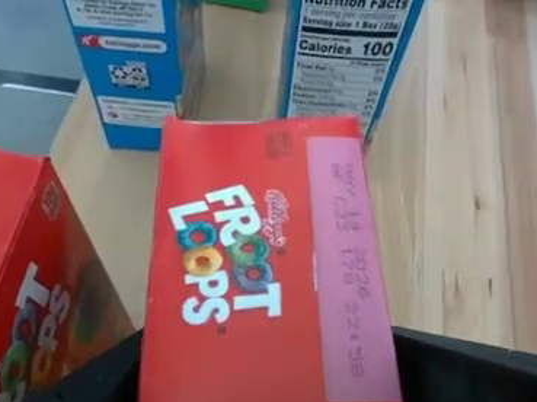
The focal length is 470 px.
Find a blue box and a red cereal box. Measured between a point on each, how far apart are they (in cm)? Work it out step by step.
Blue box: pixel (347, 38), depth ~ 16.7 cm
Red cereal box: pixel (272, 383), depth ~ 7.6 cm
Gap in the image plane ~ 10.7 cm
Depth gap = 16.7 - 7.6 = 9.1 cm
Total distance = sqrt(gap in the image plane**2 + depth gap**2) = sqrt(10.7**2 + 9.1**2) = 14.0 cm
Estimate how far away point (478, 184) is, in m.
0.424
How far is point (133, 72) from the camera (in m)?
0.202
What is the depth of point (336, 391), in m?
0.075
